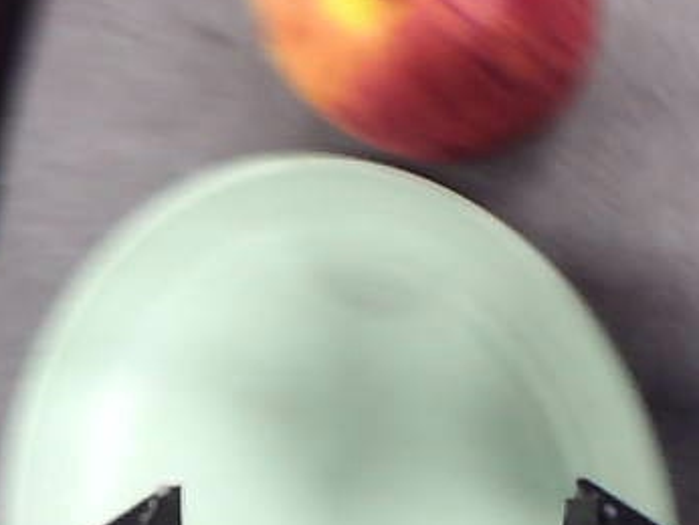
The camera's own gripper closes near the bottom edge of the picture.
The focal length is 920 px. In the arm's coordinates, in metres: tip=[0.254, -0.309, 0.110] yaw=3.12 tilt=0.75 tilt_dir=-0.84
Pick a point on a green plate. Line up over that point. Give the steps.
Green plate: at (372, 388)
Spot straight below the gripper: (605, 497)
Error right in the image ≈ -0.062 m
Error up in the image ≈ 0.030 m
Image right, in the arm's axes = (cos(yaw), sin(yaw)) = (cos(3.12), sin(3.12)) = (-1.000, 0.022)
Image up, in the arm's axes = (-sin(yaw), cos(yaw)) = (-0.022, -1.000)
Move = error right × image right + error up × image up = -0.062 × (-1.000, 0.022) + 0.030 × (-0.022, -1.000) = (0.061, -0.031) m
Goal = tip + move = (0.254, -0.309) + (0.061, -0.031) = (0.315, -0.340) m
Distance to move = √(0.061² + (-0.031)²) = 0.068 m
Lined up before moving (within 0.02 m)? 0.068 ≥ 0.02, so no
